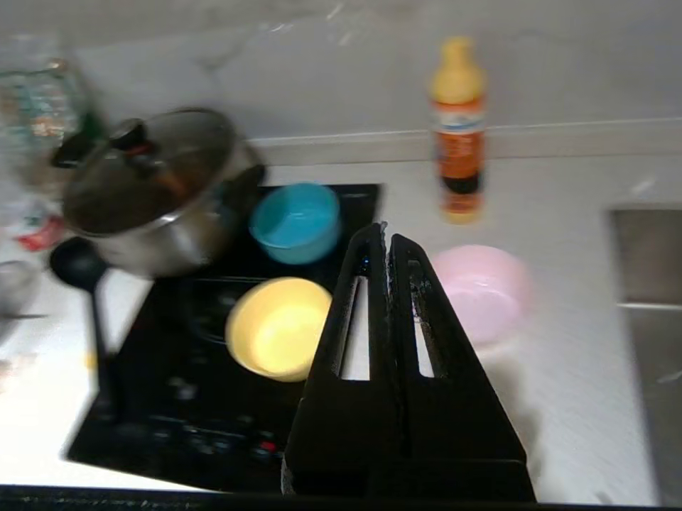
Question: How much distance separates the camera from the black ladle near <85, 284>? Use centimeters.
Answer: 65.9 centimeters

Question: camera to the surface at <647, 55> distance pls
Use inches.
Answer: 21.9 inches

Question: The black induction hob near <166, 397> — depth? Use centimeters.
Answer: 53.2 centimeters

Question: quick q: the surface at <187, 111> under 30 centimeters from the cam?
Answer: nope

